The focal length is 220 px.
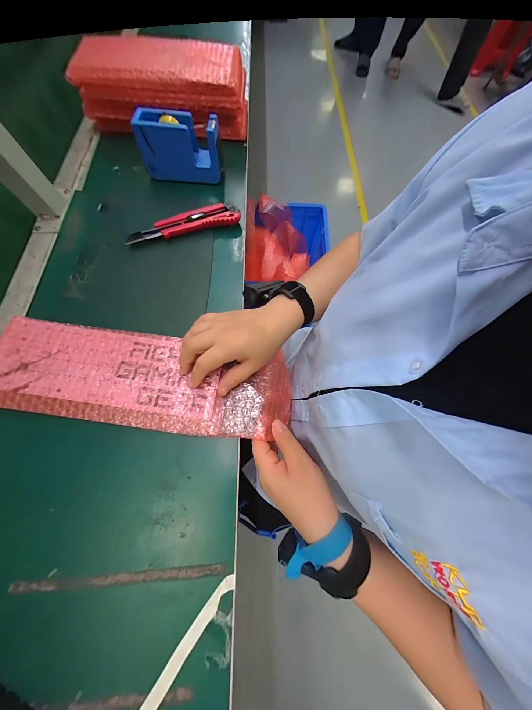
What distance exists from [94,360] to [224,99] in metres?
0.50

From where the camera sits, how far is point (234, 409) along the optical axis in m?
0.28

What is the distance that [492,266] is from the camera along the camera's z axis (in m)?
0.12

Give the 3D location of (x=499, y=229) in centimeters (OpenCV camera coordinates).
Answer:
(12.5, -6.7, 12.0)

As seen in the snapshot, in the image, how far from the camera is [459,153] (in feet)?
0.57

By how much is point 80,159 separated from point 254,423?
0.58m

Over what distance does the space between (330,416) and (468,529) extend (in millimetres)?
103

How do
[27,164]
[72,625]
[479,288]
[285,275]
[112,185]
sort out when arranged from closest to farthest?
[479,288]
[72,625]
[27,164]
[112,185]
[285,275]

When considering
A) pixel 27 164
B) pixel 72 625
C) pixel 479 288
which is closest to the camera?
pixel 479 288

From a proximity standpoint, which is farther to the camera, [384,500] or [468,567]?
[384,500]

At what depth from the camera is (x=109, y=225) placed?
0.38 m

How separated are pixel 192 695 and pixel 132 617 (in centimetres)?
9.0

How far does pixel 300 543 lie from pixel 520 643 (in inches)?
6.00

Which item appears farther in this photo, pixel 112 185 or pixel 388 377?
pixel 112 185

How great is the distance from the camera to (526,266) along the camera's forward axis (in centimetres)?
12.2

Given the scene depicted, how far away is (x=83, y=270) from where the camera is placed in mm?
336

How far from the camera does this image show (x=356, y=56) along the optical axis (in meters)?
1.64

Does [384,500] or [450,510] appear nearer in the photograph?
[450,510]

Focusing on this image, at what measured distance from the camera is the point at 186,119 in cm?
35.0

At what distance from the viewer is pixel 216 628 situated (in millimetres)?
215

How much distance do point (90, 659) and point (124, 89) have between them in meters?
0.78

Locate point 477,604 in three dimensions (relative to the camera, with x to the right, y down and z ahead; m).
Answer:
(0.119, 0.140, 0.126)

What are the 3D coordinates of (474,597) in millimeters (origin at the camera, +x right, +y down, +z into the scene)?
(118, 137, 127)
